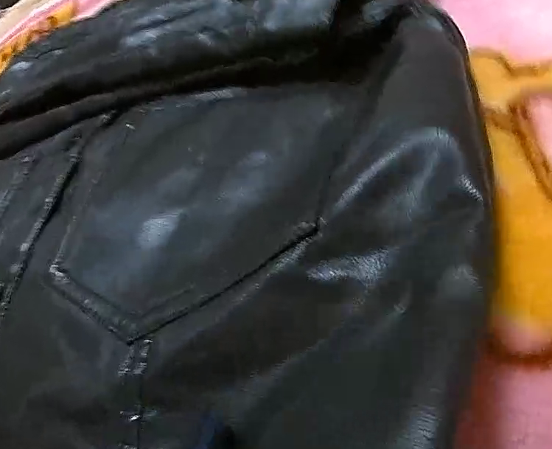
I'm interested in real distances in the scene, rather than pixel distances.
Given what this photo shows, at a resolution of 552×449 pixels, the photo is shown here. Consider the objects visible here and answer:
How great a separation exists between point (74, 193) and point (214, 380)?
0.148m

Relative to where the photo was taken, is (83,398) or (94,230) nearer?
(83,398)

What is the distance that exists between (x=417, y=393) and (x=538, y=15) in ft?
0.907

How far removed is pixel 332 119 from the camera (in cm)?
19.2

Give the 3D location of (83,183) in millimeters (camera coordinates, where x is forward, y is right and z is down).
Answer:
(229, -103, -25)

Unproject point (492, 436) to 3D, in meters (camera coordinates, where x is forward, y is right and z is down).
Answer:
(0.105, 0.060, 0.057)

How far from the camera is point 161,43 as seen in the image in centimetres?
27.5

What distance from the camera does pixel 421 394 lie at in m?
0.094

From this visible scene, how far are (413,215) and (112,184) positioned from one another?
14.9 cm

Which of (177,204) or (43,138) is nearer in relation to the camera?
(177,204)

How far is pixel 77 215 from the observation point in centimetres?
21.0

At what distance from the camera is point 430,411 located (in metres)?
0.091

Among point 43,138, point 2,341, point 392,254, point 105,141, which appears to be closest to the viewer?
point 392,254

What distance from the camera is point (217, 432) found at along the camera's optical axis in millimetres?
105

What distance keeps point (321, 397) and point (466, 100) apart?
0.124m

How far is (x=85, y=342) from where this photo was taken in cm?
15.6

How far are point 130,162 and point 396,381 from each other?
17.6 centimetres

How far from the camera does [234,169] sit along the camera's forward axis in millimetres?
188

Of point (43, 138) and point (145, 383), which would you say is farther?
point (43, 138)

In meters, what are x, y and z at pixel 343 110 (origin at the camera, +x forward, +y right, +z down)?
(0.196, 0.029, -0.051)

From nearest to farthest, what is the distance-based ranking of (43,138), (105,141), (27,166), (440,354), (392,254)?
(440,354)
(392,254)
(105,141)
(27,166)
(43,138)

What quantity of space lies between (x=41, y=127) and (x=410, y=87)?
0.901 feet

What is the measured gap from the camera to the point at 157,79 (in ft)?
0.913
